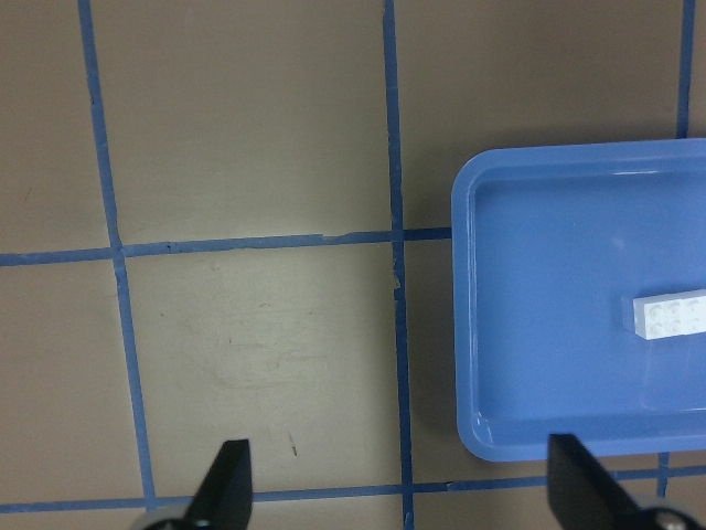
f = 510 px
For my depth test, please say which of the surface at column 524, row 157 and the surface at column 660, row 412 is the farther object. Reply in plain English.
I think the surface at column 660, row 412.
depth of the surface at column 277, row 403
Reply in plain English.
It's 47 cm away.
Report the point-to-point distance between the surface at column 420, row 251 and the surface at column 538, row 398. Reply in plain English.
Roughly 17 cm.
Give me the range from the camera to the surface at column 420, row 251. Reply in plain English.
That's 44 cm.
